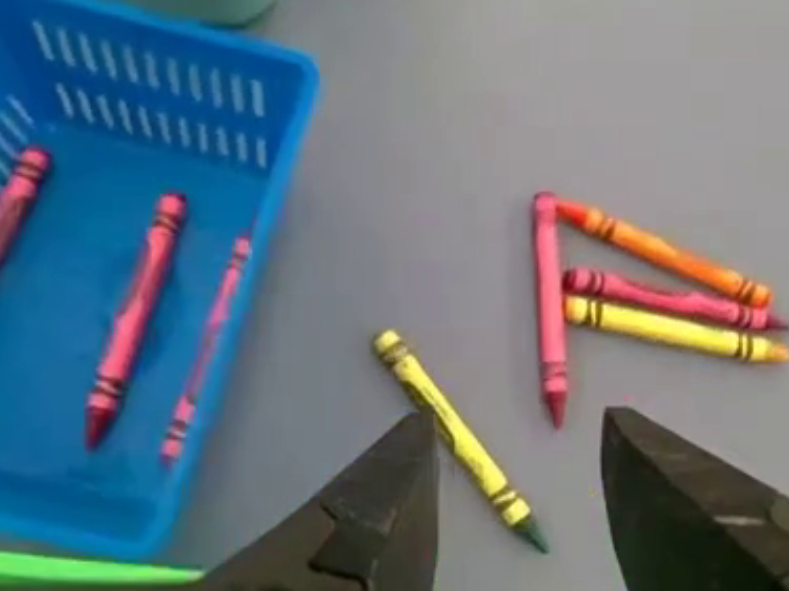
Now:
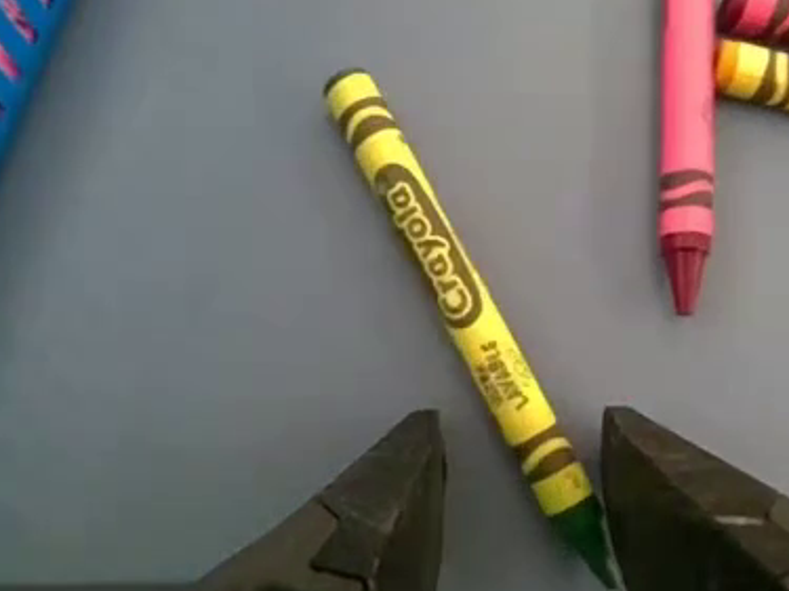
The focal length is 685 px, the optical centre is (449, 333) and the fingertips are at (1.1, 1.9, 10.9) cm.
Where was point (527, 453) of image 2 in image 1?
[495, 497]
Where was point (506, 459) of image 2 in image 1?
[484, 501]
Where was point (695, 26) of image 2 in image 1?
[554, 292]
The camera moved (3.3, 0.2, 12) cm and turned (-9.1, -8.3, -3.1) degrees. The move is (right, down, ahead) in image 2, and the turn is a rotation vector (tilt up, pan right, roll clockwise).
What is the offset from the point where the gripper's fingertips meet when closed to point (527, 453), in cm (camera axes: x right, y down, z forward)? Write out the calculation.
Same point in image 1: (495, 497)
Lens distortion: small
With the camera's turn undone = (495, 497) rotated by (9.1, 8.3, 3.1) degrees = (588, 392)
Parallax in x = 588 - 527 = 61 px
Pixels from centre = 588 - 449 = 139 px
Depth = (focal length * move right - pixels from centre * move ahead) / parallax = (685 * 3.3 - 139 * 12) / 61 = (2260.5 - 1668) / 61 = 592.5 / 61 = 9.7 cm
Right of the camera = (x - centre x) * depth / focal length = (527 - 449) * 9.7 / 685 = 1.1 cm
Down from the camera = (y - centre y) * depth / focal length = (453 - 333) * 9.7 / 685 = 1.7 cm
From the fingertips = (right, down, depth) - fingertips = (1.1, 1.7, 9.7) - (1.1, 1.9, 10.9) = (0.0, -0.2, -1.2) cm
Would closing now pinch that exact spot? yes
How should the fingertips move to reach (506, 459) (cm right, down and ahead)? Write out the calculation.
Same point in image 1: (484, 501)
Lens distortion: small
With the camera's turn undone = (484, 501) rotated by (9.1, 8.3, 3.1) degrees = (577, 395)
Parallax in x = 577 - 506 = 71 px
Pixels from centre = 577 - 449 = 128 px
Depth = (focal length * move right - pixels from centre * move ahead) / parallax = (685 * 3.3 - 128 * 12) / 71 = (2260.5 - 1536) / 71 = 724.5 / 71 = 10.2 cm
Right of the camera = (x - centre x) * depth / focal length = (506 - 449) * 10.2 / 685 = 0.8 cm
Down from the camera = (y - centre y) * depth / focal length = (459 - 333) * 10.2 / 685 = 1.9 cm
From the fingertips = (right, down, depth) - fingertips = (0.8, 1.9, 10.2) - (1.1, 1.9, 10.9) = (-0.3, 0.0, -0.7) cm
Would closing now pinch that exact spot? yes
